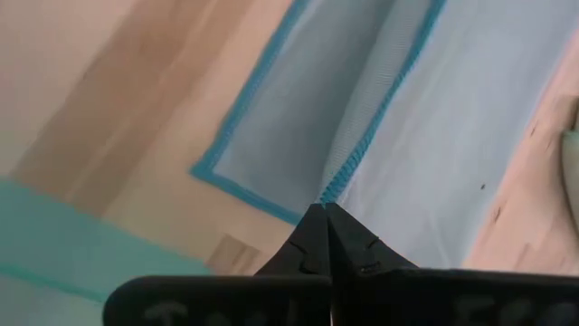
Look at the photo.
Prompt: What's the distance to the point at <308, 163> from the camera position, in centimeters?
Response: 16.5 cm or so.

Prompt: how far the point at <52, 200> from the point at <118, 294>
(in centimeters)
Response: Approximately 11.7 cm.

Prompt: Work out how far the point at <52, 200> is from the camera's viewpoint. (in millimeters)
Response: Roughly 122 mm.

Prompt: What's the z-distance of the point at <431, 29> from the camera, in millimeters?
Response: Maybe 187 mm.

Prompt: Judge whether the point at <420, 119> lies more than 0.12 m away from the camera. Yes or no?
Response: yes

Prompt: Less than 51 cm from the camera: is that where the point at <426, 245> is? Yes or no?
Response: yes

